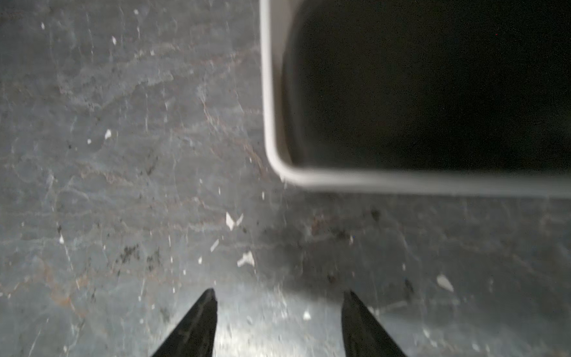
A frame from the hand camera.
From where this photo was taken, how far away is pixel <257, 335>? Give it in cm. 13.0cm
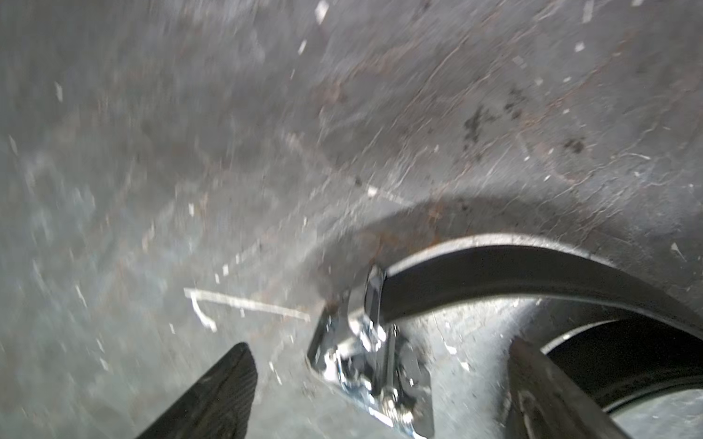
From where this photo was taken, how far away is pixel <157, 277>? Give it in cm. 18.7cm
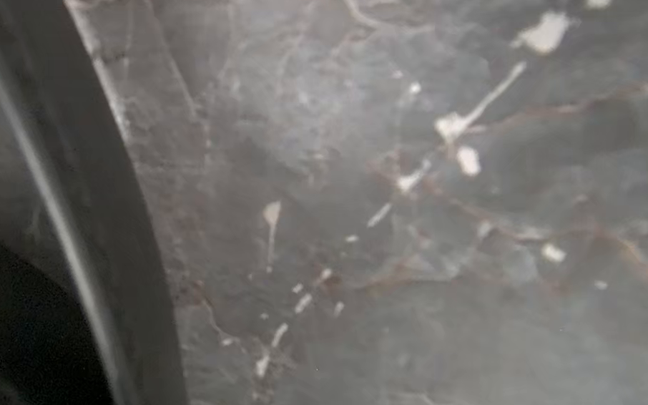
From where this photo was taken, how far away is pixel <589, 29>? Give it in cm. 9.1cm
